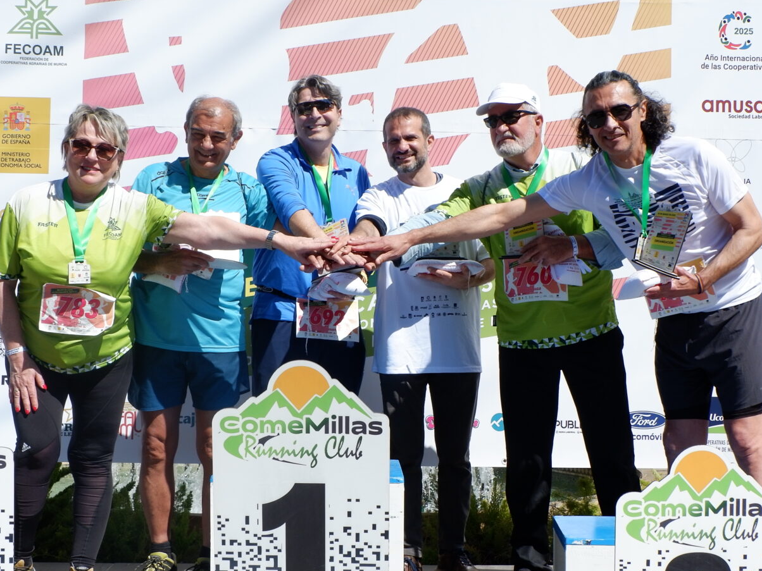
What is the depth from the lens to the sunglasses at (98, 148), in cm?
326.4
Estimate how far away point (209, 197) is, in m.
3.475
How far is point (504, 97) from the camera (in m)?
3.518
